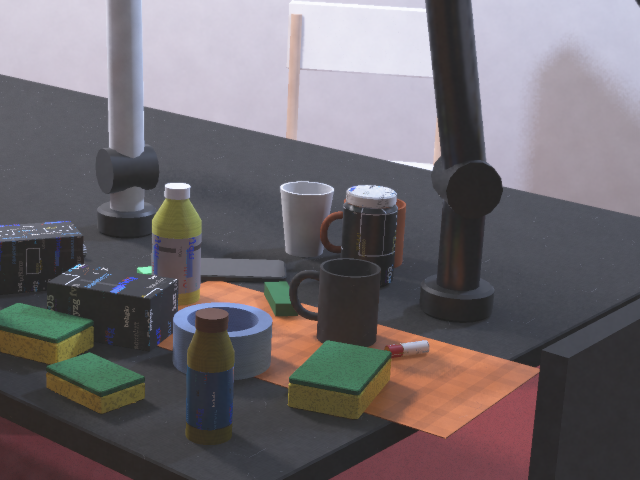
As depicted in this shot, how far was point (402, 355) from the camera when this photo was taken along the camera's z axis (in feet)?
4.576

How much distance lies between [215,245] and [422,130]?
2.732 m

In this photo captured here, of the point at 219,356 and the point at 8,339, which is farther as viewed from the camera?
the point at 8,339

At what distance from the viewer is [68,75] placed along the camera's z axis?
14.810 feet

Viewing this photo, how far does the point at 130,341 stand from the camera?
138.2cm

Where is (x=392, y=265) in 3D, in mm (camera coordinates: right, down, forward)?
(93, 33, 1625)

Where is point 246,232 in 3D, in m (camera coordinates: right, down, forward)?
(-0.106, -0.011, 1.833)

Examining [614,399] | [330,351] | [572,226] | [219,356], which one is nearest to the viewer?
[614,399]

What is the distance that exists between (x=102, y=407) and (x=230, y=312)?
0.217 m

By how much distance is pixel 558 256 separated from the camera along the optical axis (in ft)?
5.886

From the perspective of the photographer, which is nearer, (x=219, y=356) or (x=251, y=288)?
(x=219, y=356)

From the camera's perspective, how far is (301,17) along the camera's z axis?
317.1 cm

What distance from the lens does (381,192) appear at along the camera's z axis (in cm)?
160.8

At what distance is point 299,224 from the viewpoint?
67.52 inches

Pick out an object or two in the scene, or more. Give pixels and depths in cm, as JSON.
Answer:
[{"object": "box", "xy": [117, 304], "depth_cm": 137.5}, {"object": "cup", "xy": [304, 216], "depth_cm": 170.9}]

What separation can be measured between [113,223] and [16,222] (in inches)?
6.26

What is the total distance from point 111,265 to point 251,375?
1.327 ft

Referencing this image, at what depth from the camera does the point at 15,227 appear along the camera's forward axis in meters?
1.570
